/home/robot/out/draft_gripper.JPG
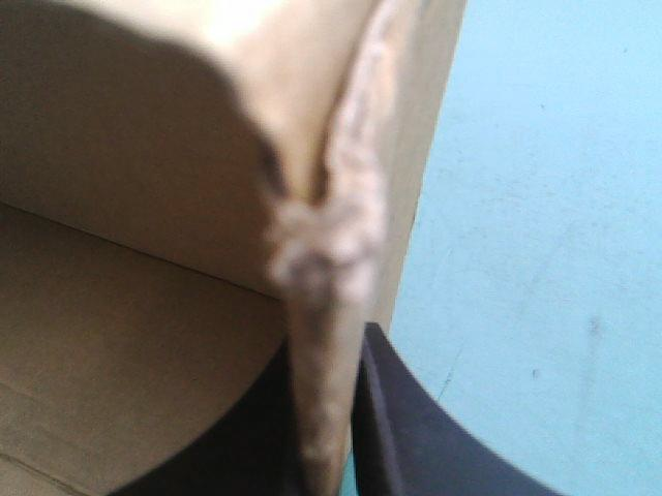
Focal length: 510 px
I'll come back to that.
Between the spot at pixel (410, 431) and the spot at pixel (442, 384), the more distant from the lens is the spot at pixel (442, 384).
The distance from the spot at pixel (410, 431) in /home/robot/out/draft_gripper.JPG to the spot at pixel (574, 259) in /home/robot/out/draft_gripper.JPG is 8.2 in.
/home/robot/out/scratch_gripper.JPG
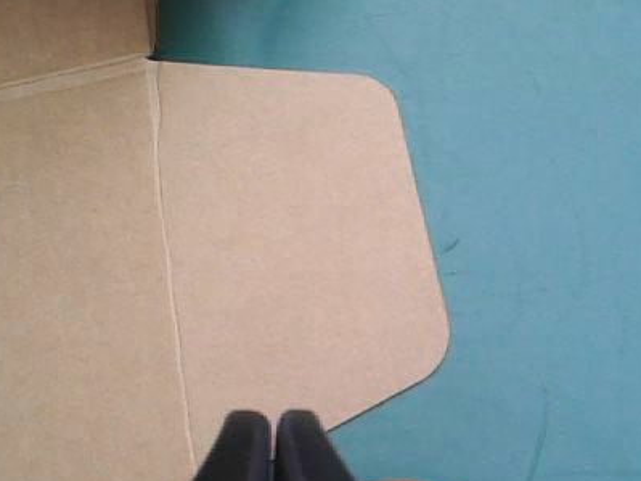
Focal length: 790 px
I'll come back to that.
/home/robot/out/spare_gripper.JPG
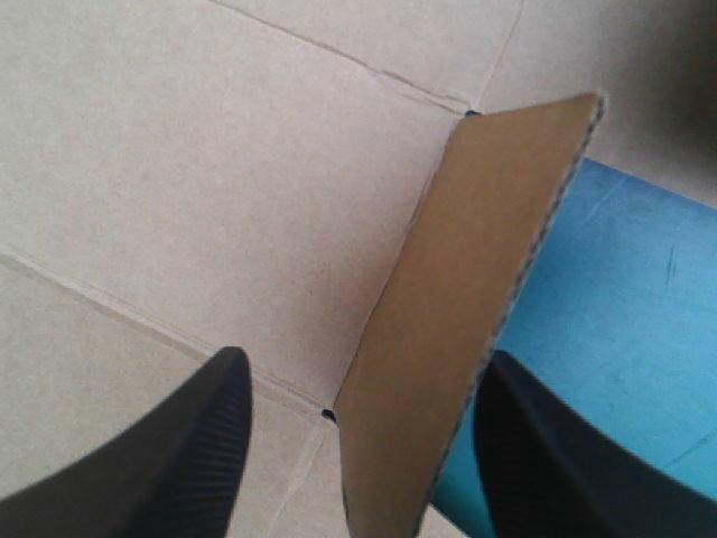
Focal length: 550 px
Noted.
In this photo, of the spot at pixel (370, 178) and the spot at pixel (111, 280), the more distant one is the spot at pixel (111, 280).
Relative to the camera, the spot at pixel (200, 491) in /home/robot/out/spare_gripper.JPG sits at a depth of 3.5 in.
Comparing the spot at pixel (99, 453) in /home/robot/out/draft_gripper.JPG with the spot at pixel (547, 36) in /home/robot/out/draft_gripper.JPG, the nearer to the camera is the spot at pixel (99, 453) in /home/robot/out/draft_gripper.JPG.
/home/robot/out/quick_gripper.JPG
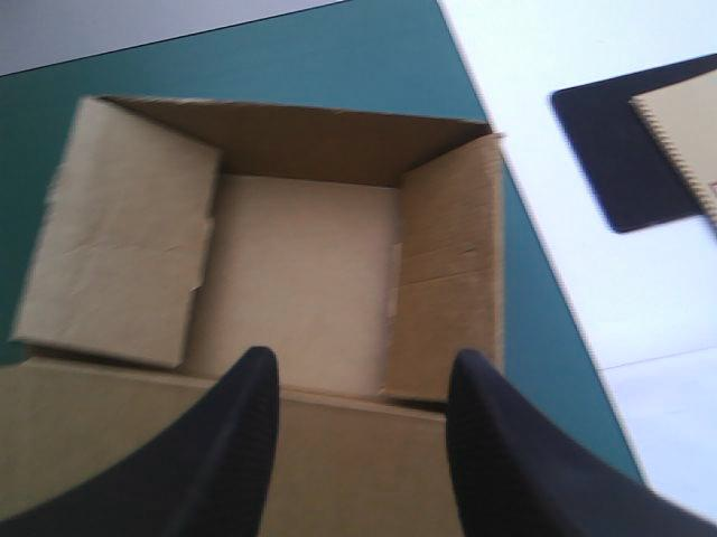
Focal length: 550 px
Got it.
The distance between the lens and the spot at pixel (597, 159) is 18.7 in.
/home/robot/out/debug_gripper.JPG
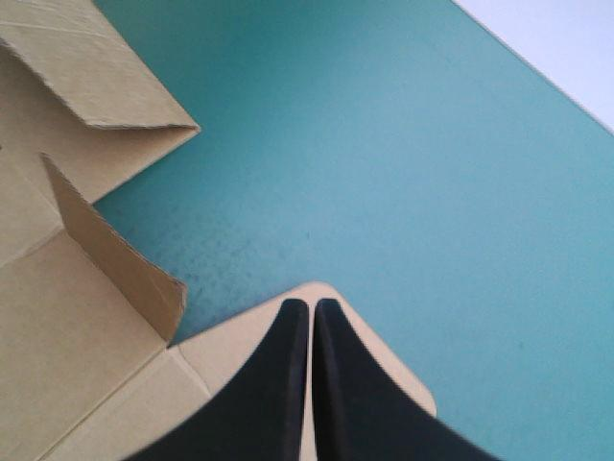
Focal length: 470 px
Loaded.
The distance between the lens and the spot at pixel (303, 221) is 12.7 in.
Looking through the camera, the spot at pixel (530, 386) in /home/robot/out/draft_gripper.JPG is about 8.5 in away.
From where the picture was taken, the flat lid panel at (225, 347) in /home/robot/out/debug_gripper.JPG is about 11.4 in away.
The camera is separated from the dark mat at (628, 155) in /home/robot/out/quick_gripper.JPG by 18.7 in.
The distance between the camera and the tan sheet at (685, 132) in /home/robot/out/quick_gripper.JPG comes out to 18.9 in.
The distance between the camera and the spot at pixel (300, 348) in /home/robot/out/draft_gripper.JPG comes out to 4.0 in.
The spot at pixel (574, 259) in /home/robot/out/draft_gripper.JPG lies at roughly 10.0 in from the camera.
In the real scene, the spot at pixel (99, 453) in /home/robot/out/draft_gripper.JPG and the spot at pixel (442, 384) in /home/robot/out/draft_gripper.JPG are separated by 5.4 in, point to point.
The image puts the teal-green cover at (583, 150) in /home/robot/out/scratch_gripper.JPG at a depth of 12.0 in.
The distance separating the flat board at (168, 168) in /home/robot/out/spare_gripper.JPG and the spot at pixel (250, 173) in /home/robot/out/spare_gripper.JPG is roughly 1.1 in.
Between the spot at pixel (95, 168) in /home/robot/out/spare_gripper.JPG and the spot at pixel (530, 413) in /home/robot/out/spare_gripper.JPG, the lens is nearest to the spot at pixel (530, 413) in /home/robot/out/spare_gripper.JPG.
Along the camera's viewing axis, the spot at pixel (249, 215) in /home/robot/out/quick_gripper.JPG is 18.5 in out.
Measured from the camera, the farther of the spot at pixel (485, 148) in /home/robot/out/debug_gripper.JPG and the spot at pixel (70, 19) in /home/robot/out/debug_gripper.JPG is the spot at pixel (485, 148) in /home/robot/out/debug_gripper.JPG.
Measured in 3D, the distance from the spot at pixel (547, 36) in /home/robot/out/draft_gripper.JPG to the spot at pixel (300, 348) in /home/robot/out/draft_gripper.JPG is 13.3 in.
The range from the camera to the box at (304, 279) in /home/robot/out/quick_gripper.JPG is 17.6 in.
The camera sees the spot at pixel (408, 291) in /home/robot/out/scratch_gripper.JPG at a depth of 11.4 in.
